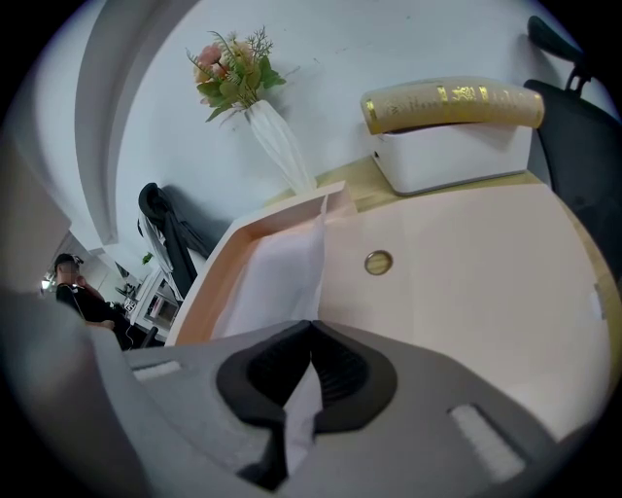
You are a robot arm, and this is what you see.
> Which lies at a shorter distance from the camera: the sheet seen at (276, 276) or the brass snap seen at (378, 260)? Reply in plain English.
The brass snap sits closer.
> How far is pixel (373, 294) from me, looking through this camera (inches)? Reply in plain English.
Somewhere near 5.1 inches.
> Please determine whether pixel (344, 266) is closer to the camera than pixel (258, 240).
yes
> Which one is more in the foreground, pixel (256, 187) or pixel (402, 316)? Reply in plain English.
I'd say pixel (402, 316).
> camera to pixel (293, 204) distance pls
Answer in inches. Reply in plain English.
Estimated at 7.4 inches.
